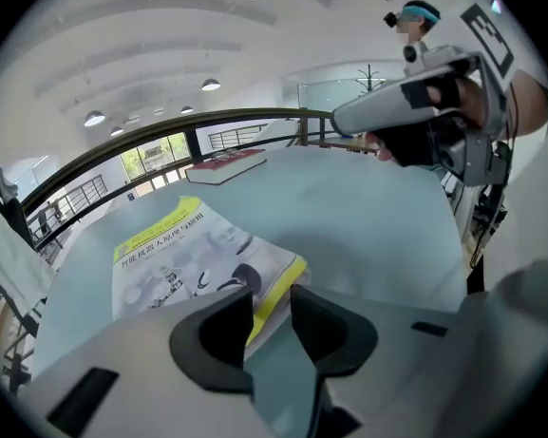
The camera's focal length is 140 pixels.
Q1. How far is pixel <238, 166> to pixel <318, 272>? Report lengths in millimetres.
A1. about 414 mm

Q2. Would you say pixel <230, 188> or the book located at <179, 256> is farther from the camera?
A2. pixel <230, 188>

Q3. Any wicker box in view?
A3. no

